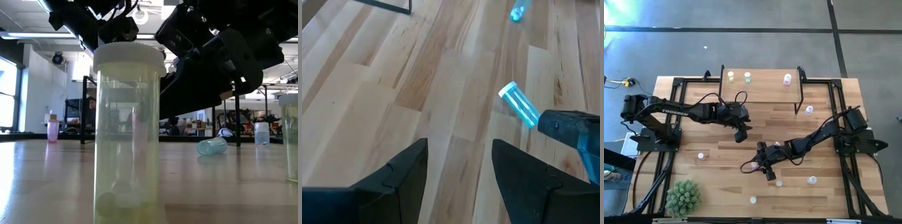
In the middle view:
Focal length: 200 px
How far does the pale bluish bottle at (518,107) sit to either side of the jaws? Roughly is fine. Right: 9cm
